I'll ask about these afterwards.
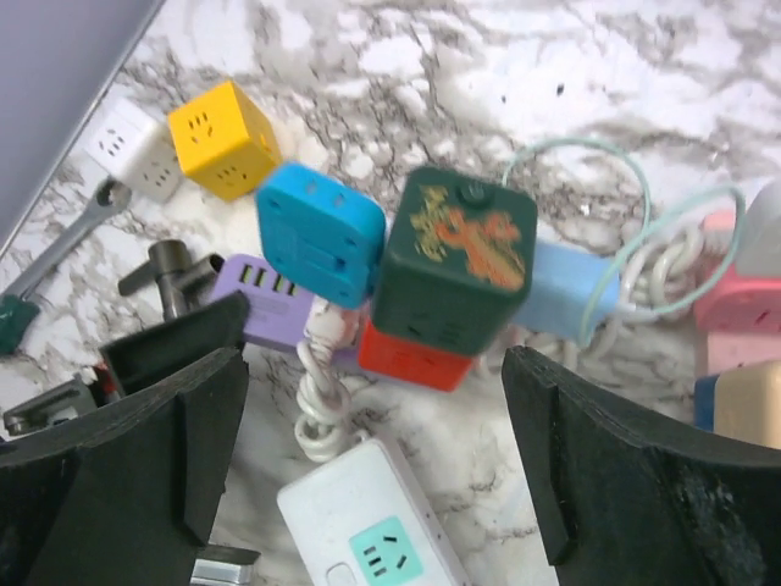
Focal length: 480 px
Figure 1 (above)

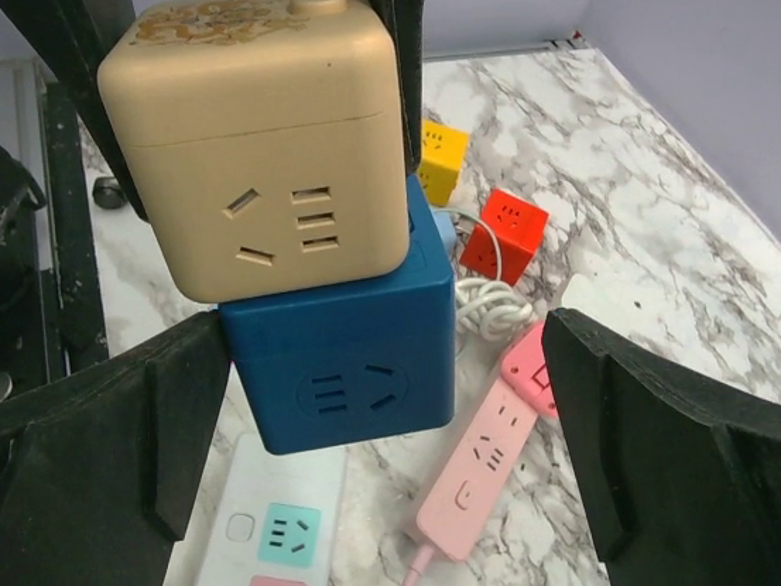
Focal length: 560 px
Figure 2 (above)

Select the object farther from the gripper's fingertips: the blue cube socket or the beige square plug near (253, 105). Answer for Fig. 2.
beige square plug
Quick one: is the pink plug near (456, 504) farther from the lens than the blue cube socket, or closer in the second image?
farther
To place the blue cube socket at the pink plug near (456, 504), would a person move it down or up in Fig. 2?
down
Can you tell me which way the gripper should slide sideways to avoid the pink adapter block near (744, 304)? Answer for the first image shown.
left
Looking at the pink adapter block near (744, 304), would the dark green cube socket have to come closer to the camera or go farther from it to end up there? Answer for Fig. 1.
farther
